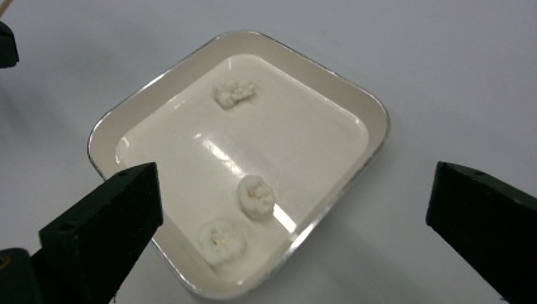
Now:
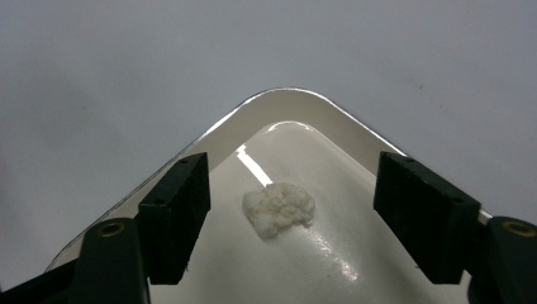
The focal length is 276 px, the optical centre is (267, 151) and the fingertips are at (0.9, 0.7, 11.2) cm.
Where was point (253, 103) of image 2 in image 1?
[220, 40]
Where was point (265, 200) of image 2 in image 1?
[225, 85]
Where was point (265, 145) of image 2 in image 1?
[227, 67]
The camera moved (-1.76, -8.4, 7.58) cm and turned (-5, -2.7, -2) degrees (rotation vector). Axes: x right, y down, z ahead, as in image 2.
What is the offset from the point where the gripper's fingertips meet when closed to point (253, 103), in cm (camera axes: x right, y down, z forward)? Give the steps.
Match in image 1: (220, 40)
Lens distortion: small
Corrected for the turn = (220, 40) rotated by (5, 2.7, 2) degrees = (236, 10)
Disparity in y = 10 - 103 = -93 px
Pixels from centre = 10 - 151 = -141 px
Depth = (focal length * move down - pixels from centre * move ahead) / disparity = (276 * (-8.4) - (-141) * 7.58) / (-93) = (-2318.4 - (-1068.78)) / (-93) = -1249.62 / (-93) = 13.4 cm
Right of the camera = (x - centre x) * depth / focal length = (253 - 267) * 13.4 / 276 = -0.7 cm
Down from the camera = (y - centre y) * depth / focal length = (103 - 151) * 13.4 / 276 = -2.3 cm
Offset = (right, down, depth) - fingertips = (-0.7, -2.3, 13.4) - (0.9, 0.7, 11.2) = (-1.6, -3.0, 2.2) cm
If I closed now, would that point be between the fingertips? no
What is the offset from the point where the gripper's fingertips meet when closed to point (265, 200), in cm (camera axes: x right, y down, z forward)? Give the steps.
Match in image 1: (225, 85)
Lens distortion: small
Corrected for the turn = (225, 85) rotated by (5, 2.7, 2) degrees = (240, 58)
Disparity in y = 58 - 200 = -142 px
Pixels from centre = 58 - 151 = -93 px
Depth = (focal length * move down - pixels from centre * move ahead) / disparity = (276 * (-8.4) - (-93) * 7.58) / (-142) = (-2318.4 - (-704.94)) / (-142) = -1613.46 / (-142) = 11.4 cm
Right of the camera = (x - centre x) * depth / focal length = (265 - 267) * 11.4 / 276 = -0.1 cm
Down from the camera = (y - centre y) * depth / focal length = (200 - 151) * 11.4 / 276 = 2.0 cm
Offset = (right, down, depth) - fingertips = (-0.1, 2.0, 11.4) - (0.9, 0.7, 11.2) = (-1.0, 1.3, 0.2) cm
If I closed now, would that point be between the fingertips? maybe
